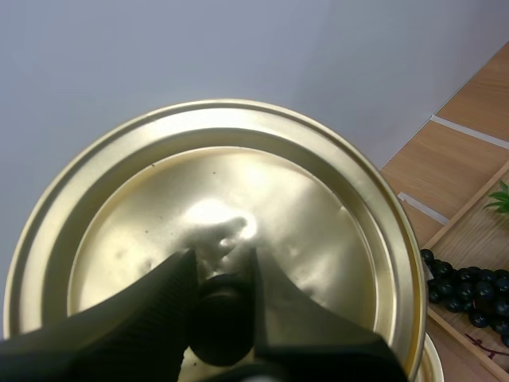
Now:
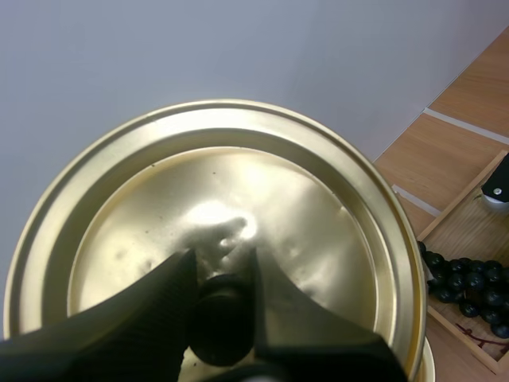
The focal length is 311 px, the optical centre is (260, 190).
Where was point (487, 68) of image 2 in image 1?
[496, 76]
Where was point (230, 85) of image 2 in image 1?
[239, 94]
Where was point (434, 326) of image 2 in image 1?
[443, 336]
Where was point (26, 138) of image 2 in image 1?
[41, 147]
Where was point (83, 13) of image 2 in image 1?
[99, 27]
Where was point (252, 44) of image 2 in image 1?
[261, 54]
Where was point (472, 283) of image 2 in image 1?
[482, 293]
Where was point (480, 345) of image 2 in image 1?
[490, 356]
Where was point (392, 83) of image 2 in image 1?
[399, 91]
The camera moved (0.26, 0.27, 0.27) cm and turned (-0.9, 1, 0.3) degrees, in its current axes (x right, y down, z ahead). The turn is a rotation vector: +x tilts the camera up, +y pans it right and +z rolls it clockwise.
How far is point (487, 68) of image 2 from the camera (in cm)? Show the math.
Same point in image 1: (496, 76)
Lens distortion: small
Without the rotation = (496, 76) rotated by (0.9, -1, -0.3) degrees = (488, 71)
Parallax in y = 71 - 68 = 3 px, too small to triangulate
Estimated depth ~ 56.5 cm
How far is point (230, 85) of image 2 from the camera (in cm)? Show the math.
Same point in image 1: (239, 94)
Lens distortion: small
Without the rotation = (239, 94) rotated by (0.9, -1, -0.3) degrees = (233, 89)
Parallax in y = 89 - 85 = 4 px, too small to triangulate
Estimated depth ~ 31.1 cm
